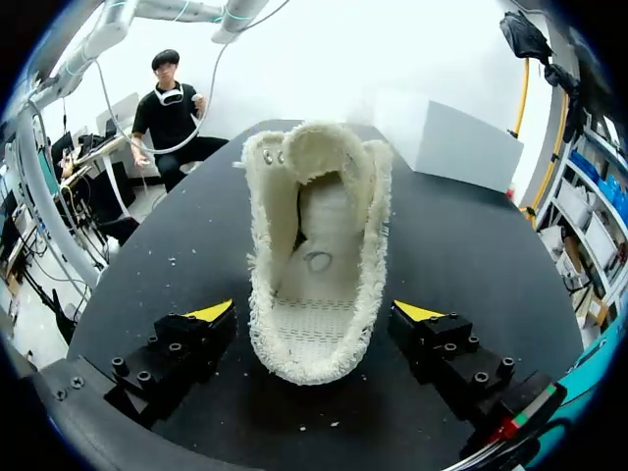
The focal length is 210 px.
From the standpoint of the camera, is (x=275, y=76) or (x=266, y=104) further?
(x=266, y=104)

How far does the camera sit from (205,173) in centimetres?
30.9

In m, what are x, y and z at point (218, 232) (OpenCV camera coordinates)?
(-0.102, -0.001, 0.201)

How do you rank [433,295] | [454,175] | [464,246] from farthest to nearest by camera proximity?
1. [454,175]
2. [464,246]
3. [433,295]

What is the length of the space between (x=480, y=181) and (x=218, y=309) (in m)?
0.501

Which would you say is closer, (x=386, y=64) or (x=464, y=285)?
(x=464, y=285)

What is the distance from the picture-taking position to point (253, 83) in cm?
124.0

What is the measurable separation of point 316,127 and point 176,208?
0.739ft

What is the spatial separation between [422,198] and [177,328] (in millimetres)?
310

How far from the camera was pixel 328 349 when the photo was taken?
11.2 centimetres

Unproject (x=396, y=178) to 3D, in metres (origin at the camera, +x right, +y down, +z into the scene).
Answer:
(0.134, -0.091, 0.314)

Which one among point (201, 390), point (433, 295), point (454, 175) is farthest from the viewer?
point (454, 175)

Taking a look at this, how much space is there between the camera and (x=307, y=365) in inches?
3.12

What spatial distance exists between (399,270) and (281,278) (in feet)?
0.343

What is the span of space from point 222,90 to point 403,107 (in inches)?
62.06

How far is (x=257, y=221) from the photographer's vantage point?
0.114m

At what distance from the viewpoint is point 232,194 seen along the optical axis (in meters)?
0.255

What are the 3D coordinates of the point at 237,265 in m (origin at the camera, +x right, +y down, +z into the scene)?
(-0.068, 0.028, 0.171)

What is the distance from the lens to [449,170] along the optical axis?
13.11 inches

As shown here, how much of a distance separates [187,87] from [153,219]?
51.70 inches

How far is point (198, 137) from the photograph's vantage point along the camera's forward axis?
1.099 meters

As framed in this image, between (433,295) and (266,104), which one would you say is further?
(266,104)

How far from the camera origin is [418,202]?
263mm
